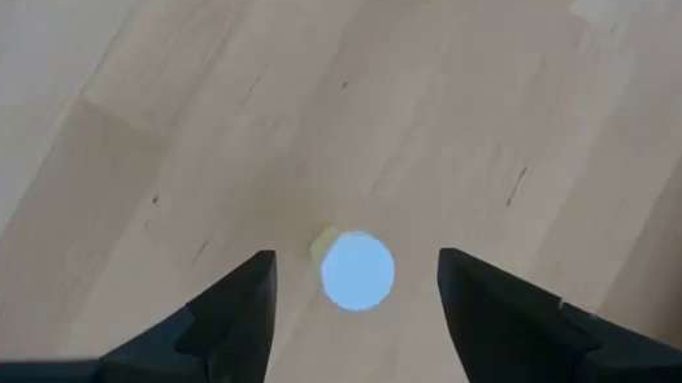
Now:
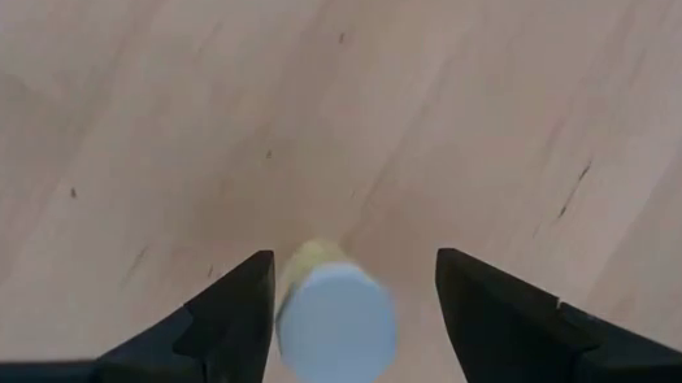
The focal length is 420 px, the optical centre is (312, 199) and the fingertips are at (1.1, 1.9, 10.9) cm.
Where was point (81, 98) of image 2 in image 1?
[163, 130]
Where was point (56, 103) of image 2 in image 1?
[145, 134]
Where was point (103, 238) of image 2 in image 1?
[176, 233]
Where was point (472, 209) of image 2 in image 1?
[444, 202]
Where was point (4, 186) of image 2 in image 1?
[105, 197]
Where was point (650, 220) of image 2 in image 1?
[571, 206]
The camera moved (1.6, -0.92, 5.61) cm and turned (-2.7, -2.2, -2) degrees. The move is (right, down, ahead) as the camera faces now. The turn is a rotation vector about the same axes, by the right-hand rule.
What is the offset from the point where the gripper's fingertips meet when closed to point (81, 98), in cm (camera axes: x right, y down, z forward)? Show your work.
In image 1: (163, 130)
Lens distortion: small
With the camera's turn undone = (163, 130) rotated by (2.7, 2.2, 2) degrees = (182, 106)
Disparity in x = 182 − 81 = 101 px
Pixels from centre = 182 − 312 = -130 px
Depth = (focal length × move right − pixels from centre × move ahead) / disparity = (420 × 1.6 − (-130) × 5.61) / 101 = (672 − (-729.3)) / 101 = 1401.3 / 101 = 13.9 cm
Right of the camera = (x − centre x) × depth / focal length = (81 − 312) × 13.9 / 420 = -7.6 cm
Down from the camera = (y − centre y) × depth / focal length = (98 − 199) × 13.9 / 420 = -3.3 cm
Offset = (right, down, depth) − fingertips = (-7.6, -3.3, 13.9) − (1.1, 1.9, 10.9) = (-8.7, -5.2, 3.0) cm
Would closing now pinch that exact spot? no
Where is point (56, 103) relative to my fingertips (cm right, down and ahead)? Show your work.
In image 1: (145, 134)
Lens distortion: small
With the camera's turn undone = (145, 134) rotated by (2.7, 2.2, 2) degrees = (165, 109)
Disparity in x = 165 − 56 = 109 px
Pixels from centre = 165 − 312 = -147 px
Depth = (focal length × move right − pixels from centre × move ahead) / disparity = (420 × 1.6 − (-147) × 5.61) / 109 = (672 − (-824.67)) / 109 = 1496.67 / 109 = 13.7 cm
Right of the camera = (x − centre x) × depth / focal length = (56 − 312) × 13.7 / 420 = -8.4 cm
Down from the camera = (y − centre y) × depth / focal length = (103 − 199) × 13.7 / 420 = -3.1 cm
Offset = (right, down, depth) − fingertips = (-8.4, -3.1, 13.7) − (1.1, 1.9, 10.9) = (-9.5, -5.0, 2.8) cm
Would closing now pinch that exact spot? no
